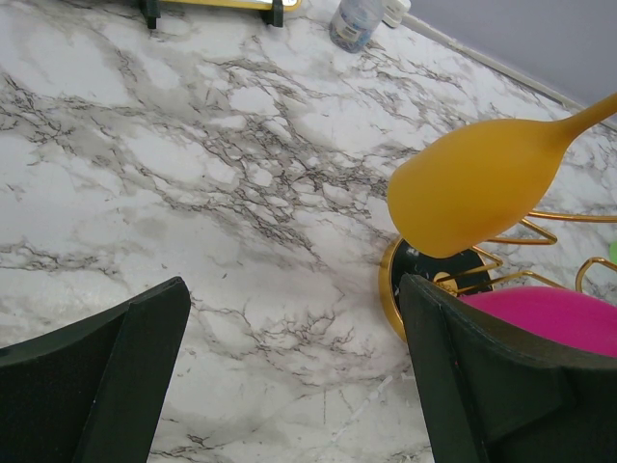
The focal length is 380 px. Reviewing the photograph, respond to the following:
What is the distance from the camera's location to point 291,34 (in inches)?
19.49

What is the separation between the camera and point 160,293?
4.74 inches

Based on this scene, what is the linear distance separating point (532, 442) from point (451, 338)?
3.4cm

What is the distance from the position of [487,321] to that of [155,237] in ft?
1.04

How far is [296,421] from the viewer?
345 mm

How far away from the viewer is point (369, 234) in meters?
0.44

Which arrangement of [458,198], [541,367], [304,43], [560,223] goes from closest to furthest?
[541,367] → [458,198] → [304,43] → [560,223]

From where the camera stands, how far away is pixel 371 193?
0.46m

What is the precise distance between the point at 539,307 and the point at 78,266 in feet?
1.12

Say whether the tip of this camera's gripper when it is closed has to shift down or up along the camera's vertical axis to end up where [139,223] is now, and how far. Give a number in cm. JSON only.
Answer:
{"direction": "up", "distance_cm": 3.1}

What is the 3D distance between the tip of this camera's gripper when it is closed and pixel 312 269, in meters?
0.25

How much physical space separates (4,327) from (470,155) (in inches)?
13.97

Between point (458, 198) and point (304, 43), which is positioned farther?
point (304, 43)

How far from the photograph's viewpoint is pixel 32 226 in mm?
312

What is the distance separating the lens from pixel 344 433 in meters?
0.36

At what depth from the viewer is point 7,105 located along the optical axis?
13.16 inches

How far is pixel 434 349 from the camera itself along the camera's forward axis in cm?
11.0

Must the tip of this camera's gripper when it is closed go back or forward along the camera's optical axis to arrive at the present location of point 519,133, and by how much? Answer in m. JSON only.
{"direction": "forward", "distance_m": 0.062}

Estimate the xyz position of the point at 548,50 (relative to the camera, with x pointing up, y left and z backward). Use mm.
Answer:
(325, -413, -653)

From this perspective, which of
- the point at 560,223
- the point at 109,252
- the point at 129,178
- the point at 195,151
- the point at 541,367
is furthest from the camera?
the point at 560,223

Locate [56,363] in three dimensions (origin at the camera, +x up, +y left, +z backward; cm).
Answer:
(-2.4, 4.9, -7.1)

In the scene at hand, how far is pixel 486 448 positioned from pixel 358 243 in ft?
1.16

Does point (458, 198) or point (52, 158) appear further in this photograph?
point (52, 158)

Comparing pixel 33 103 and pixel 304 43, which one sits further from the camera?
pixel 304 43

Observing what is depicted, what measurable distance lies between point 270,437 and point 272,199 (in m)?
0.23

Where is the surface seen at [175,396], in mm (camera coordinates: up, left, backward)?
(-134, 114, -314)

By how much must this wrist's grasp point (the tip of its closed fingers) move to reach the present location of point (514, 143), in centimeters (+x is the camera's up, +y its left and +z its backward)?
(7.1, -12.1, -6.2)
